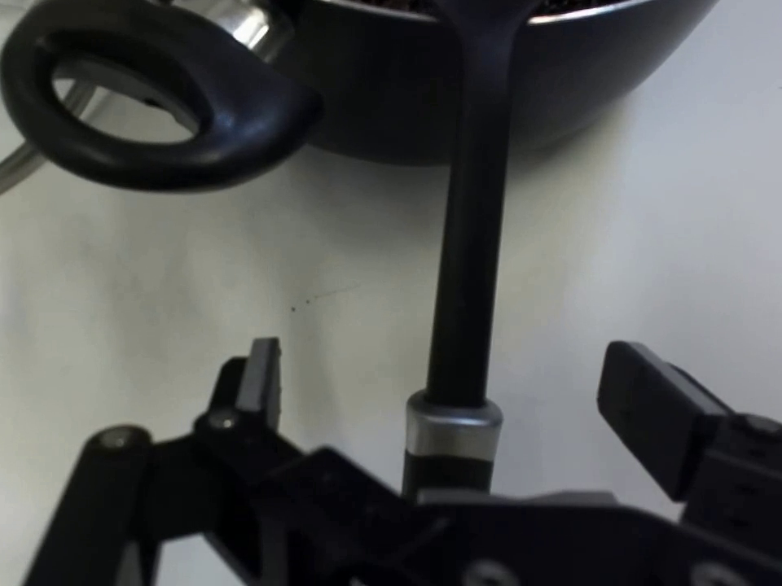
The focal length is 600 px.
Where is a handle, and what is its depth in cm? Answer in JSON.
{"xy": [142, 43], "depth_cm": 15.9}
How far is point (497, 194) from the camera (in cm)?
14.8
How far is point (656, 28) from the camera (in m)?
0.193
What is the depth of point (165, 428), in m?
0.230
